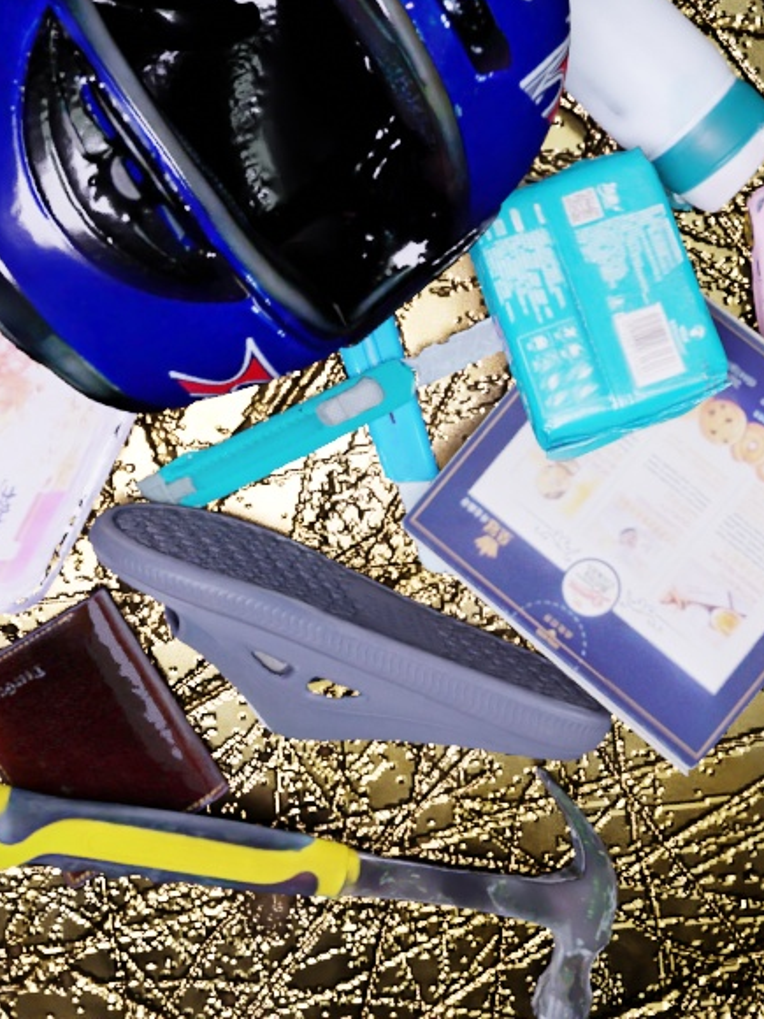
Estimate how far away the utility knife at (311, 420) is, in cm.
79.3
